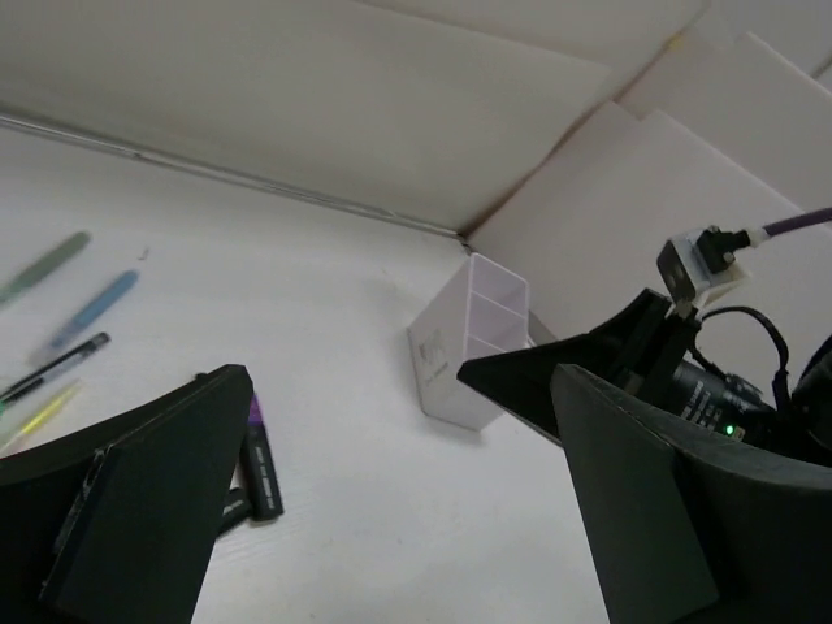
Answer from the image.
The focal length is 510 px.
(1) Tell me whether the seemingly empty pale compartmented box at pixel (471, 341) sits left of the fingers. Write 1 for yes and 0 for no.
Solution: 0
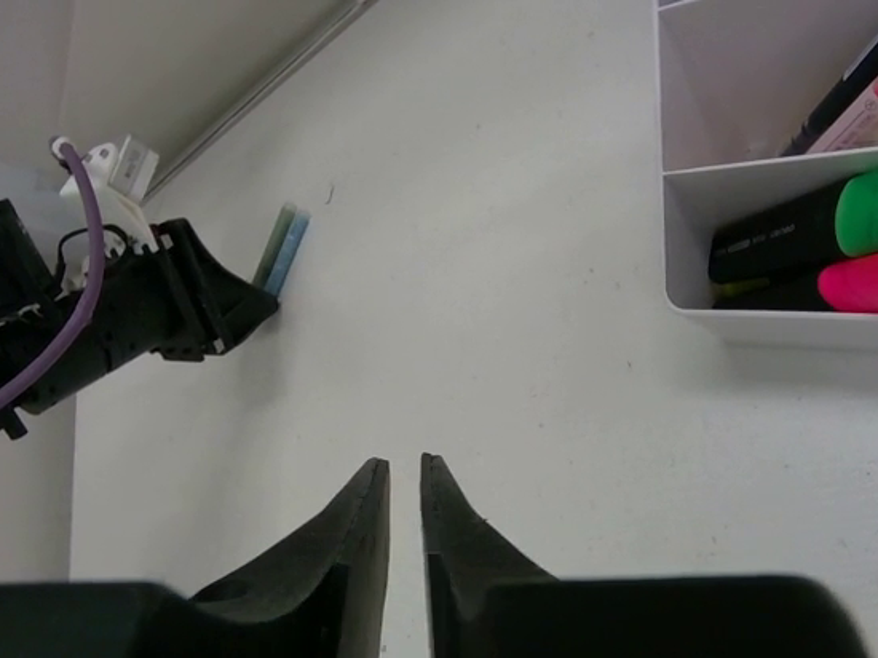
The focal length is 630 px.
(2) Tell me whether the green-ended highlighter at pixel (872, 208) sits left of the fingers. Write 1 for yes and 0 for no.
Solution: 0
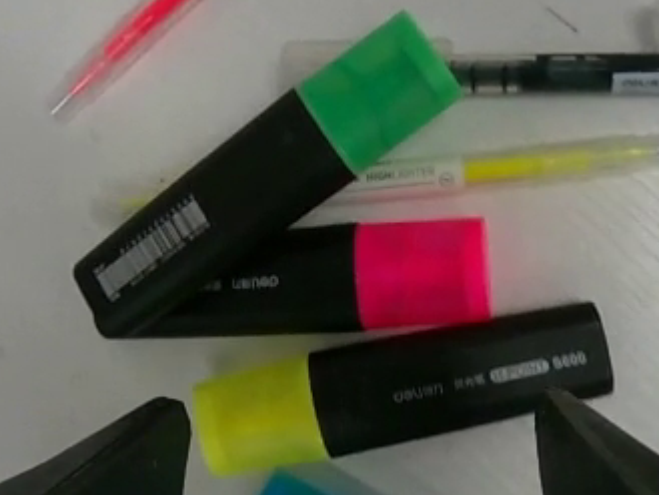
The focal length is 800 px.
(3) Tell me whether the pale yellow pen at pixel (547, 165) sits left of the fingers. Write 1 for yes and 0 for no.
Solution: 0
